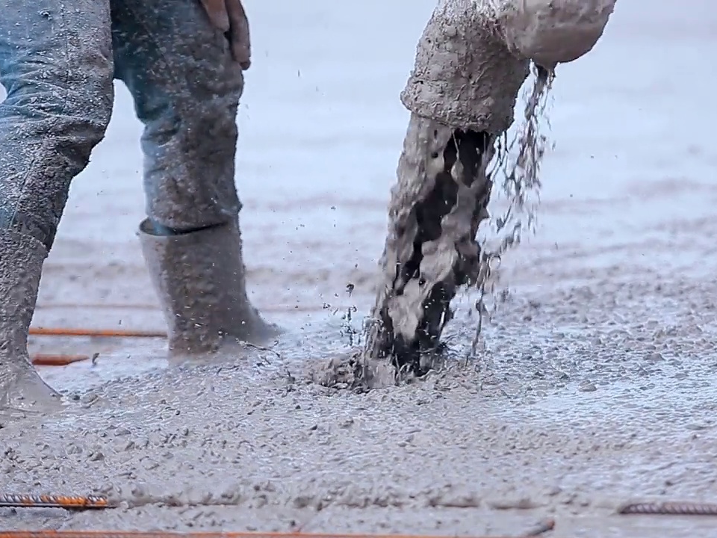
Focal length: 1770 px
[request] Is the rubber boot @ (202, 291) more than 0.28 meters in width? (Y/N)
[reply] N.
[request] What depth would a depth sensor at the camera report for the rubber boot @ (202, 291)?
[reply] 2.93 meters.
